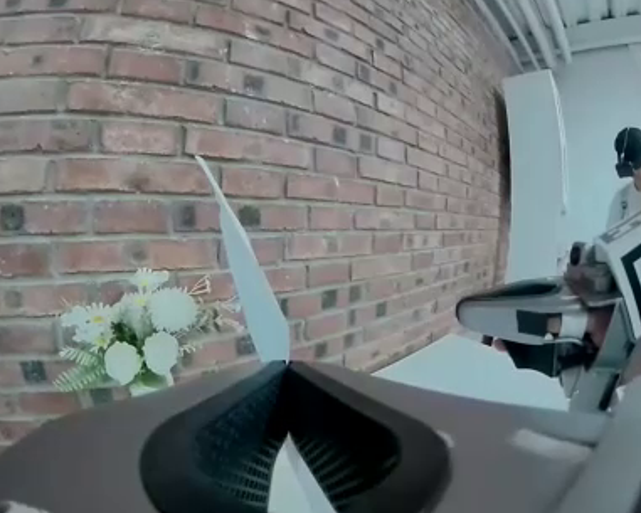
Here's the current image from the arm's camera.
Input: I'd like to know which is nearer the camera: the spot at (103, 359) or the spot at (66, 160).
Output: The spot at (103, 359)
Input: I'd like to know which is nearer the camera: the spot at (520, 275) or the spot at (157, 345).
Output: The spot at (157, 345)
Input: I'd like to know which is nearer the camera: the spot at (402, 170) or the spot at (443, 200).
Output: The spot at (402, 170)
Input: please estimate depth for the spot at (155, 296)
Output: 27.4cm
Input: Measure how far the spot at (157, 345) and the spot at (443, 200) are from each other.
Output: 86.0cm
Input: Any idea how far the spot at (402, 170) is from the spot at (155, 296)?
Output: 63.3cm
Input: So how far is the spot at (520, 275) from the spot at (103, 359)?
Output: 153.3cm
